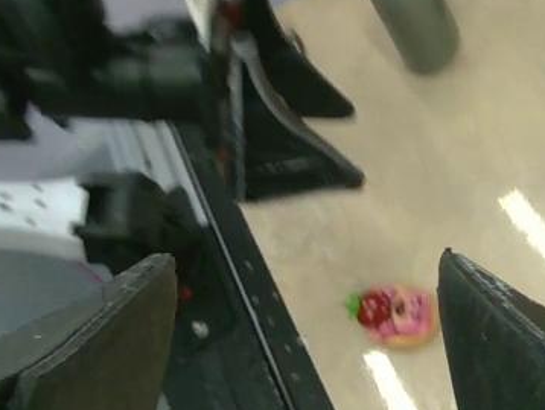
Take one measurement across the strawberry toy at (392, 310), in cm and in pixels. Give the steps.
Actual size ≈ 4.8 cm
Opposite edges: (392, 287), (392, 346)
Size in the image = 346 - 287 = 59 px
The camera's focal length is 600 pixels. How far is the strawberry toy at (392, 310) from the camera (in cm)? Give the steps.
Distance = focal length × actual size / size in the image = 600 × 4.8 / 59 = 48.8 cm
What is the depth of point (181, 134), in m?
0.757
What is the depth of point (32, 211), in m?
0.513
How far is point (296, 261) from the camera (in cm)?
59.4
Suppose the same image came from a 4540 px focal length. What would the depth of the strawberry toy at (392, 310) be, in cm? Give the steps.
Distance = focal length × actual size / size in the image = 4540 × 4.8 / 59 = 369.4 cm
